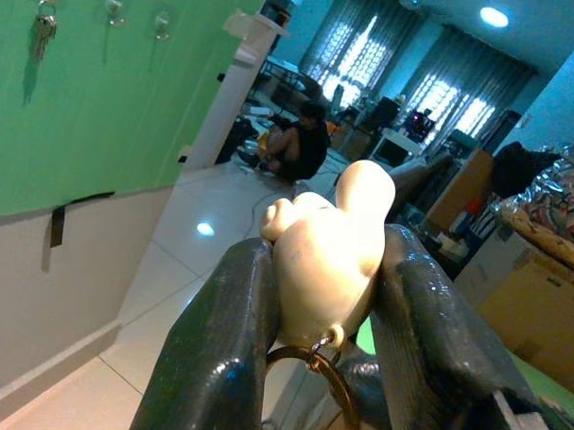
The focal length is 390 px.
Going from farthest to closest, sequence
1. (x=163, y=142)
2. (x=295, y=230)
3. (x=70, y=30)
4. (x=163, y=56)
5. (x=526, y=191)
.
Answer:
(x=526, y=191), (x=163, y=142), (x=163, y=56), (x=70, y=30), (x=295, y=230)

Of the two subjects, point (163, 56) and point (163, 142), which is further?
point (163, 142)

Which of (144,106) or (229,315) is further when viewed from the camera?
(144,106)

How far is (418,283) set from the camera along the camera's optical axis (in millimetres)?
69

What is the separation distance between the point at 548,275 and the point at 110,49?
1112 mm

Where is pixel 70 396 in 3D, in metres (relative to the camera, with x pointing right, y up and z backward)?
(-0.485, -0.407, -0.859)

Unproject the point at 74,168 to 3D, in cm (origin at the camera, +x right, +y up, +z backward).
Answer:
(-31.4, 6.8, -56.3)

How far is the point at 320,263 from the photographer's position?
8.1 cm

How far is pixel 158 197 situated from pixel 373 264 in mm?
813

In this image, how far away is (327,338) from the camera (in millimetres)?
81

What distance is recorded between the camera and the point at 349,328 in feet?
0.266

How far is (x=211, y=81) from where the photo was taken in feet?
2.437

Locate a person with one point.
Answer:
[300, 148]

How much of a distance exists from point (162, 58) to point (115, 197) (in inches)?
10.73

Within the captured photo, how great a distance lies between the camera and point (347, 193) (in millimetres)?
94

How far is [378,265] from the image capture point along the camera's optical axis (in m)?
0.082

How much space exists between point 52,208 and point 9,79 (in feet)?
0.741

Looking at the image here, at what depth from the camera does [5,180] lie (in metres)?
0.473
